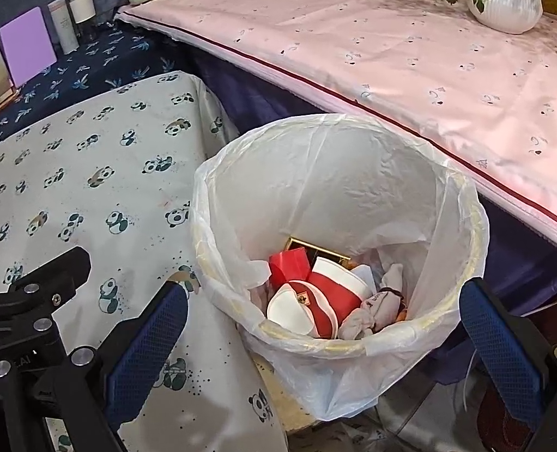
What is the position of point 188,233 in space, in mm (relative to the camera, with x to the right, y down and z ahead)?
(-79, 7, 291)

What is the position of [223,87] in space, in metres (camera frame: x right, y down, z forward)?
(-0.155, -0.365, 0.845)

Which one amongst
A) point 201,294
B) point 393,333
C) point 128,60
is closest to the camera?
point 393,333

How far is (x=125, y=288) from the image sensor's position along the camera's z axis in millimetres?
265

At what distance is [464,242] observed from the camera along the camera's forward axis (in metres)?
0.254

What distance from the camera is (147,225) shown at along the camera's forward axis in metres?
0.305

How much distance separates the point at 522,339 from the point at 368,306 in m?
0.328

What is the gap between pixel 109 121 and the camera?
1.441 feet

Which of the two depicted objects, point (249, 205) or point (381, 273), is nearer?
point (249, 205)

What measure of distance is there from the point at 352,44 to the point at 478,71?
0.186 meters

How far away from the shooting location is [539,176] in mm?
232

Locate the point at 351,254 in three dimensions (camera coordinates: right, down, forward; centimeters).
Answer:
(10.7, 4.2, 49.1)

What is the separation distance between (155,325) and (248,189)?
28.2 centimetres

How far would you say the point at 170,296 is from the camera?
0.103m

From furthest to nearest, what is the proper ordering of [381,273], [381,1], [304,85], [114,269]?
[381,1]
[381,273]
[304,85]
[114,269]

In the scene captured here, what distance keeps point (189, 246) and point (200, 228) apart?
0.019 meters

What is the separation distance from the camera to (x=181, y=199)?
12.61 inches

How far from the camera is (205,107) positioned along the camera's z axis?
561 millimetres

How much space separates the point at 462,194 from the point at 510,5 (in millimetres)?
447

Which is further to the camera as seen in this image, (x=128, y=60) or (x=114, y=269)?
(x=128, y=60)

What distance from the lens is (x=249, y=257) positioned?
1.318 ft

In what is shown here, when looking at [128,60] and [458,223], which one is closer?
[458,223]

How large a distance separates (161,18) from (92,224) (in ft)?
1.868
